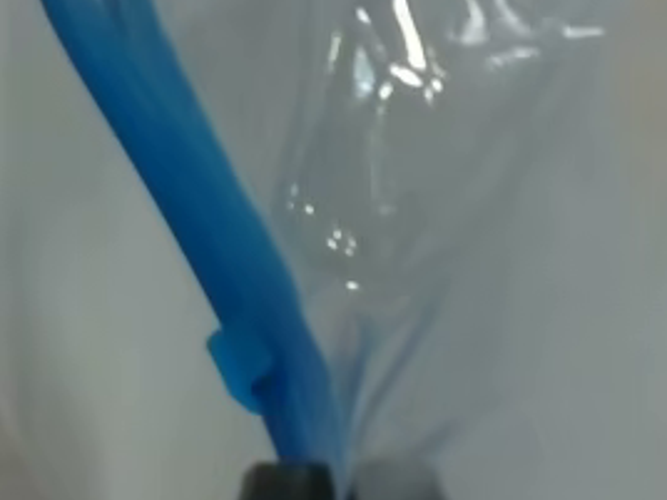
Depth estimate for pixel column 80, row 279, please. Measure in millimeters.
591
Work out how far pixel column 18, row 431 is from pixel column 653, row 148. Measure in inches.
17.8
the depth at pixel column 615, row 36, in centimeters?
29.5
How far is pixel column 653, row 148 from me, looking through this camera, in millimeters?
287
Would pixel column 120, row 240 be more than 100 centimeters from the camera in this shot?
No.
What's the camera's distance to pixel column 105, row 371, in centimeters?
57.1
